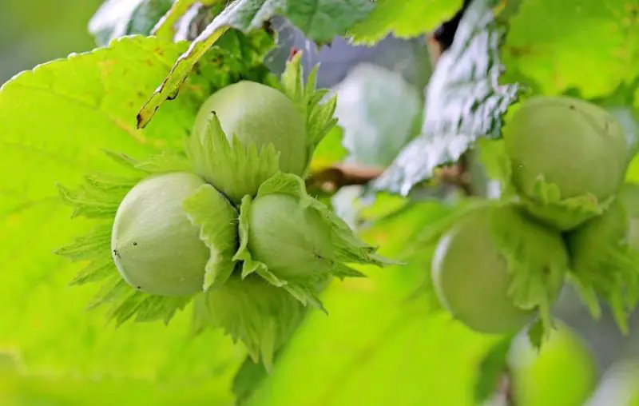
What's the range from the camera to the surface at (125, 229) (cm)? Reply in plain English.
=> About 17.2 cm from the camera.
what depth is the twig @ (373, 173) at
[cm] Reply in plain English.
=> Maybe 24.8 cm.
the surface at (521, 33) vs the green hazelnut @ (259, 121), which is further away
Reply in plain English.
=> The surface at (521, 33) is more distant.
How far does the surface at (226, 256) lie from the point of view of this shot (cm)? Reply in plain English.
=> About 17.4 cm.
